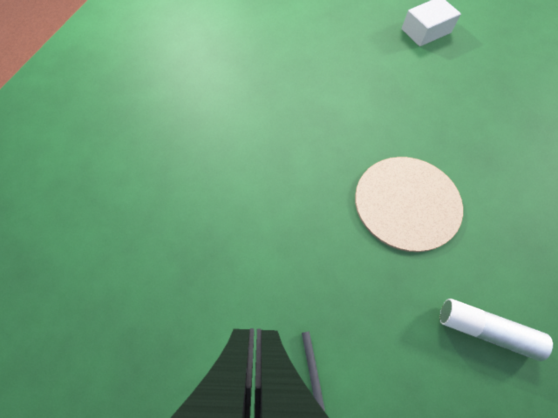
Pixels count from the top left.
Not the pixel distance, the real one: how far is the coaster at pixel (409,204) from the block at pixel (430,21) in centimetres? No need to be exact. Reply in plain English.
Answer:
In the real scene, the coaster at pixel (409,204) and the block at pixel (430,21) are separated by 22 centimeters, point to point.
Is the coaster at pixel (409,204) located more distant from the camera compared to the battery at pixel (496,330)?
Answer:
Yes.
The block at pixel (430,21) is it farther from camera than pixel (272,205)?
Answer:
Yes.
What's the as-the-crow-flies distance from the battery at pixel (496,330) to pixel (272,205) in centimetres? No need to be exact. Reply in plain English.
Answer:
The 3D distance between the battery at pixel (496,330) and pixel (272,205) comes to 20 centimeters.
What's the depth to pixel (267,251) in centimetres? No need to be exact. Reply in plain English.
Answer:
In camera coordinates, pixel (267,251) has a depth of 30 centimeters.
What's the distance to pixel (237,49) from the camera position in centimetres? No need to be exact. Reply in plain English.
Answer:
From where the picture was taken, pixel (237,49) is about 41 centimeters away.
